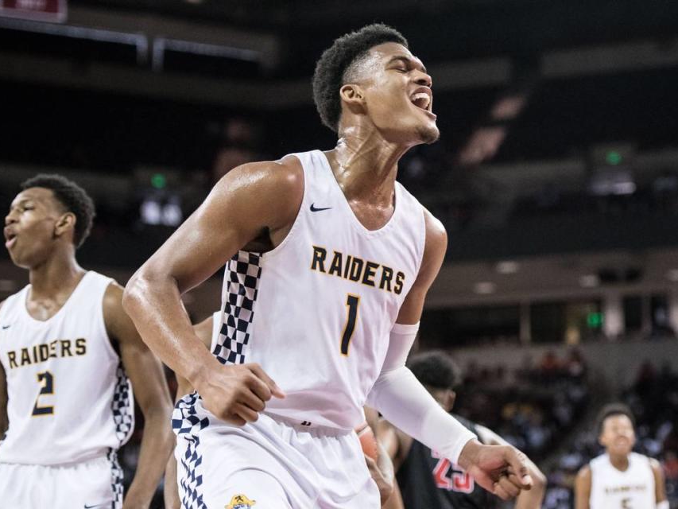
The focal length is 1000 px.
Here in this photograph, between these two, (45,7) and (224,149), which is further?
(224,149)

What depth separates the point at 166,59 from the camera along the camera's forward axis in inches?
1105

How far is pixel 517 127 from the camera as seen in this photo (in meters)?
26.2

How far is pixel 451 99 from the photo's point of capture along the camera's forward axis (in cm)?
2737

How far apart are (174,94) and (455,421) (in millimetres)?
25712

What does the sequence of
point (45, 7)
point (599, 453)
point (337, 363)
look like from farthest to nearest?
point (45, 7) > point (599, 453) > point (337, 363)

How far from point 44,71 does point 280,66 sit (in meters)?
6.47

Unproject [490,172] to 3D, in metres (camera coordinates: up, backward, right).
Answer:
(2.08, -25.50, 3.88)

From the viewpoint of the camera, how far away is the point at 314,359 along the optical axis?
278 cm

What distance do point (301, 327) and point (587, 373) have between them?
20775 millimetres

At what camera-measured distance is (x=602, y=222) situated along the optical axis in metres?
20.8

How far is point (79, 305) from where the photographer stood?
14.1ft

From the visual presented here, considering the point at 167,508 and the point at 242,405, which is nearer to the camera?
the point at 242,405

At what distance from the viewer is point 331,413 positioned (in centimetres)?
283

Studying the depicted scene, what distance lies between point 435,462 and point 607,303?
20319mm

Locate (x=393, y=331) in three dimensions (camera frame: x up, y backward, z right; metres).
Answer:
(-0.25, -3.32, 0.18)

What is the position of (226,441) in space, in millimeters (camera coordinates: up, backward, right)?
(-497, -2660, -297)

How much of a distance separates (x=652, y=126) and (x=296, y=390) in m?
24.2

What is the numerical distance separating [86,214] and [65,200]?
140mm

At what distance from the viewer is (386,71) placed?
10.1 feet

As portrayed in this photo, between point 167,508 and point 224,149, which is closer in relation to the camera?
point 167,508

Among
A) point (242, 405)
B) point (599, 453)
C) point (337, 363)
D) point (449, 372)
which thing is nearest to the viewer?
point (242, 405)

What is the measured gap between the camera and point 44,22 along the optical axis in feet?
87.5
